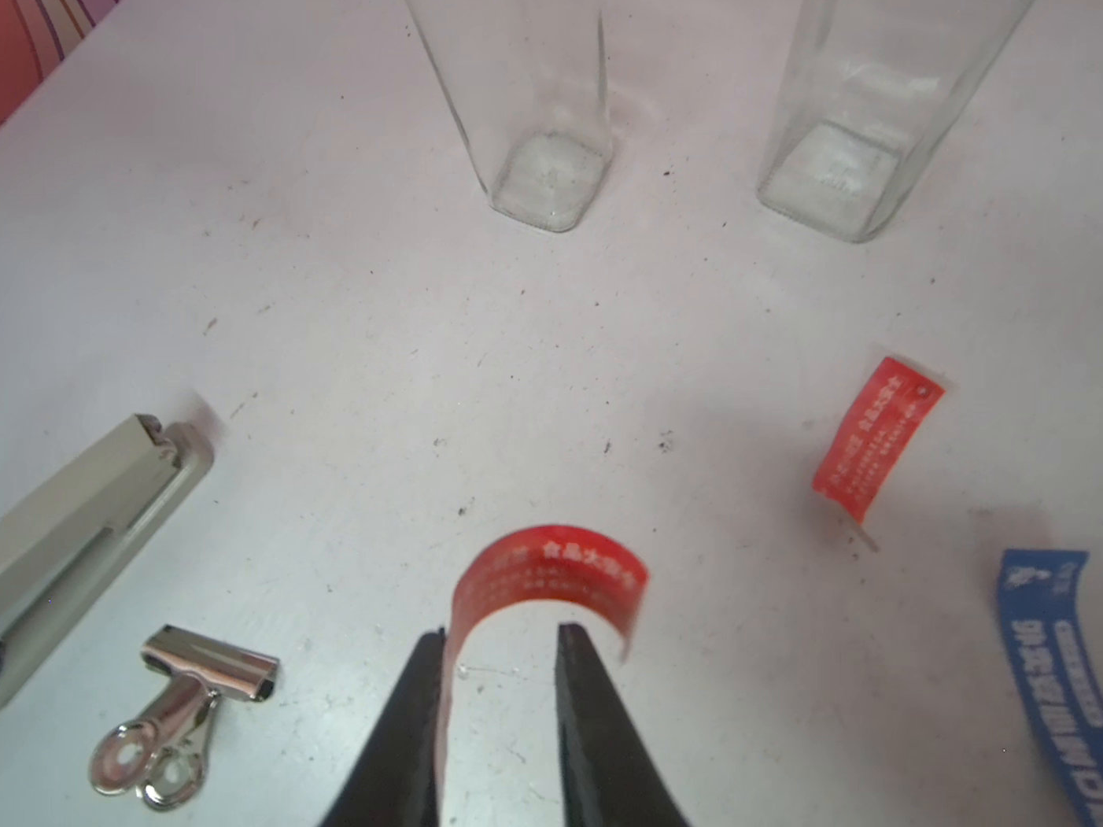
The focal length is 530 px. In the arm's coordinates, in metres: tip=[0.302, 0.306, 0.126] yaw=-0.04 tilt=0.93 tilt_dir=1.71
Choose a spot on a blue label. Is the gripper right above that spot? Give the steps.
Blue label: at (1061, 685)
Spot straight below the gripper: (580, 641)
Error right in the picture ≈ 0.145 m
Error up in the picture ≈ -0.009 m
Picture right, in the arm's axes = (cos(yaw), sin(yaw)) = (cos(-0.04), sin(-0.04)) = (0.999, -0.040)
Picture up, in the arm's axes = (-sin(yaw), cos(yaw)) = (0.040, 0.999)
Move = error right * picture right + error up * picture up = 0.145 * (0.999, -0.040) + (-0.009) * (0.040, 0.999) = (0.144, -0.015) m
New position = tip + move = (0.302, 0.306) + (0.144, -0.015) = (0.446, 0.291) m
Length of the move = sqrt(0.144^2 + (-0.015)^2) = 0.145 m
Lined up (within 0.02 m)? 0.145 >= 0.02, so no
